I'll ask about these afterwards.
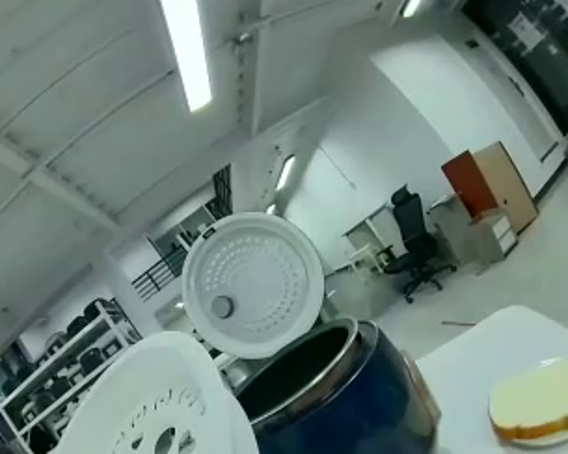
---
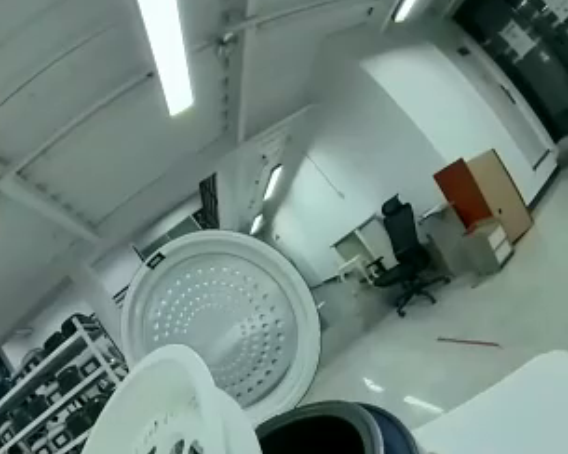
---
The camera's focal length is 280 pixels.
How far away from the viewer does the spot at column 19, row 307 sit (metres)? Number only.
2.34
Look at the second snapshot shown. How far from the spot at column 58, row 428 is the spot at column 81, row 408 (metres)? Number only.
0.38
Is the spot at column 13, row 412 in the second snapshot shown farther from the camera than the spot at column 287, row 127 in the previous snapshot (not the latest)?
Nope.
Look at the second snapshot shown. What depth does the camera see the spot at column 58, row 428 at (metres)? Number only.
1.77
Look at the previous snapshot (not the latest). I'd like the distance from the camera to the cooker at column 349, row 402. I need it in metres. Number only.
0.22
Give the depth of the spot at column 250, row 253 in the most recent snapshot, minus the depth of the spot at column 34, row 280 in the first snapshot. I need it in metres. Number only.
-2.24
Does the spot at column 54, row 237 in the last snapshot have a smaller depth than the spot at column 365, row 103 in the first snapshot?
Yep.
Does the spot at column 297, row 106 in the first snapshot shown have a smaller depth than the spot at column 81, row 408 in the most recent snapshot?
Nope.
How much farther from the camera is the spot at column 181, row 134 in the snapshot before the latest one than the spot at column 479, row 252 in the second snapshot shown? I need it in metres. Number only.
0.43
